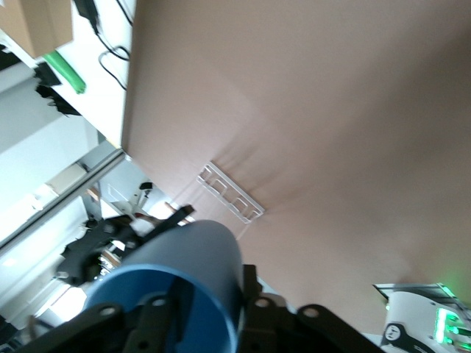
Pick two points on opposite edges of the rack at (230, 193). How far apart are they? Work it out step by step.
True size ~ 24.5 cm
Edges: (202, 169), (257, 218)
Size in the image = sqrt((257 - 202)**2 + (218 - 169)**2) = 74 px
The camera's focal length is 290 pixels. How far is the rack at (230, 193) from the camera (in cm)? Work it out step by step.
Depth = focal length * true size / size in the image = 290 * 24.5 / 74 = 96.0 cm
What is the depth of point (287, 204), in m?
0.803
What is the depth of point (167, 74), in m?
0.723
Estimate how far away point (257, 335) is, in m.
0.091
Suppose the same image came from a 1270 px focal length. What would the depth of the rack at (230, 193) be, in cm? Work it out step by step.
Depth = focal length * true size / size in the image = 1270 * 24.5 / 74 = 420.5 cm
